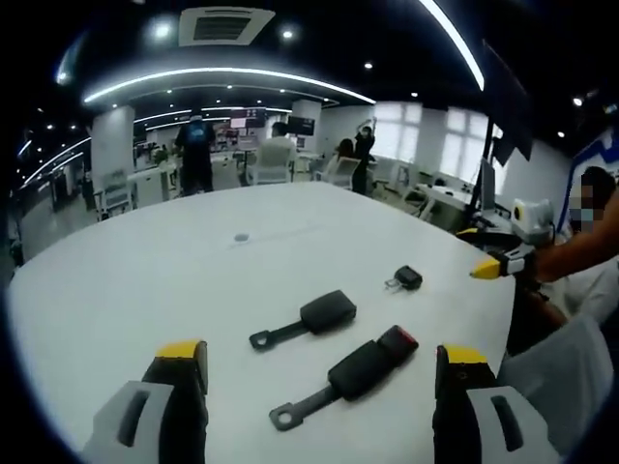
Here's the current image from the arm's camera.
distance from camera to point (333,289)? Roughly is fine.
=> 0.37 m
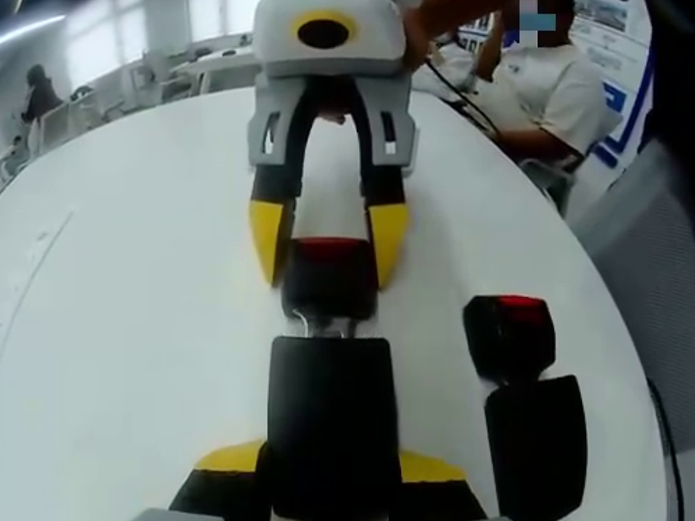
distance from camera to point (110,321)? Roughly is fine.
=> 0.15 m
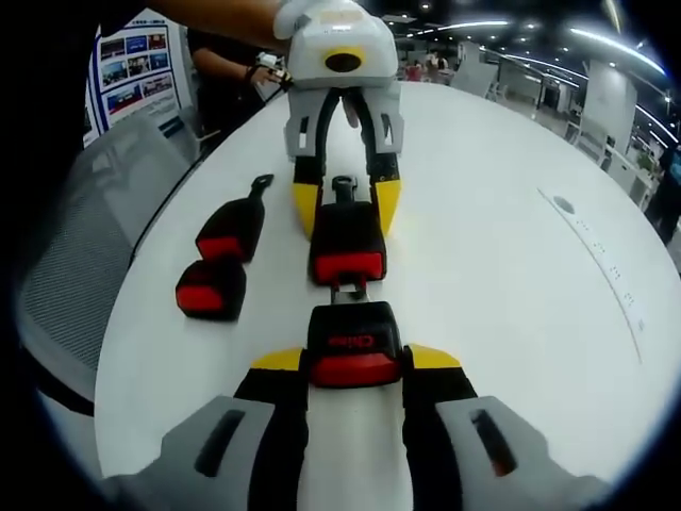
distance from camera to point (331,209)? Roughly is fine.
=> 0.18 m
